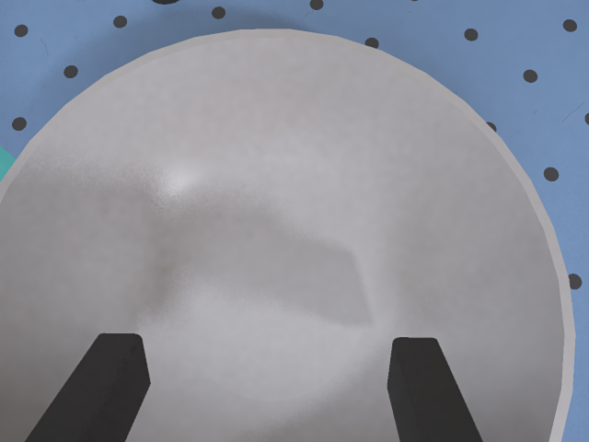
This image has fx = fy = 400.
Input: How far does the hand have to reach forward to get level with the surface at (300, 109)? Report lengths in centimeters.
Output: 5.3 centimeters.
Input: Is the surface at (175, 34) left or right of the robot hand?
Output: Left.
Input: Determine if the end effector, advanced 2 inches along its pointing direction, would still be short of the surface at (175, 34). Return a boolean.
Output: True
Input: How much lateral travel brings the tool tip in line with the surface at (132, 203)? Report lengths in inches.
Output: 2.1 inches to the left.
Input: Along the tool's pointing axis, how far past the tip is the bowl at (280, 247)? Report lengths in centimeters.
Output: 4.2 centimeters.
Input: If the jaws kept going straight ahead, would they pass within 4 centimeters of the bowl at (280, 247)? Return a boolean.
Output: True
